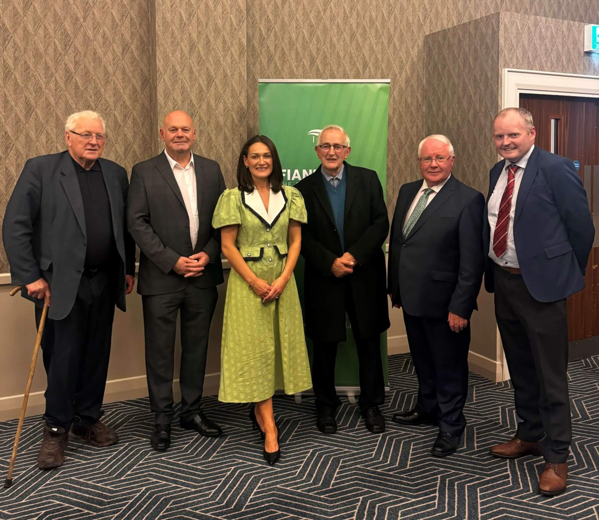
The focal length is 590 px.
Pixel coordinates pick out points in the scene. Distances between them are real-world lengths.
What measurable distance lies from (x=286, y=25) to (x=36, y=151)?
2.07 m

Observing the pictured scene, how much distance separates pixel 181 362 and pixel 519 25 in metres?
3.35

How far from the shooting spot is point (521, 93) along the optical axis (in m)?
4.39

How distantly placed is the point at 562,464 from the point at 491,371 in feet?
5.56

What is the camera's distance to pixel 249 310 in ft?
10.3

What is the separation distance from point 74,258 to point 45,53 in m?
1.58

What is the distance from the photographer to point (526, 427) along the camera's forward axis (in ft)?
10.2

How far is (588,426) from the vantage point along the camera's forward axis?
350cm

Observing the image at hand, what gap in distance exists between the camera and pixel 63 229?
3.04 m

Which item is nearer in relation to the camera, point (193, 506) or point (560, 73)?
point (193, 506)

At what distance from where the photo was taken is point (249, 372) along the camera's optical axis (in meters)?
3.15

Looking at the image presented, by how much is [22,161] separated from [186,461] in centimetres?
217

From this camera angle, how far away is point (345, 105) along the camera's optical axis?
3.96 metres

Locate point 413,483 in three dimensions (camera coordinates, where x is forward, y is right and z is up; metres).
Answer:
(2.86, 0.55, -1.08)

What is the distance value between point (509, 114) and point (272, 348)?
167cm

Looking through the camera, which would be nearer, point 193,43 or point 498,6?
point 193,43

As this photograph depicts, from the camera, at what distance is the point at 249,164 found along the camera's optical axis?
10.4 feet

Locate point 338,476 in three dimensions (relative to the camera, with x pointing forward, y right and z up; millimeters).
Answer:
(2943, 196, -1078)

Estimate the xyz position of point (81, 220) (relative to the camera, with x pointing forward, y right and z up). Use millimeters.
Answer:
(3061, -1127, 203)

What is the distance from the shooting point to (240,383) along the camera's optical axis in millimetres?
3146

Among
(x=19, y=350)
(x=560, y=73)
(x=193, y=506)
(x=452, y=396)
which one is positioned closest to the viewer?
(x=193, y=506)

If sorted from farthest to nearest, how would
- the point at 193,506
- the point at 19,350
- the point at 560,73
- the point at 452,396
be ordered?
1. the point at 560,73
2. the point at 19,350
3. the point at 452,396
4. the point at 193,506

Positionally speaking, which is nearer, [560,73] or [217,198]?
[217,198]
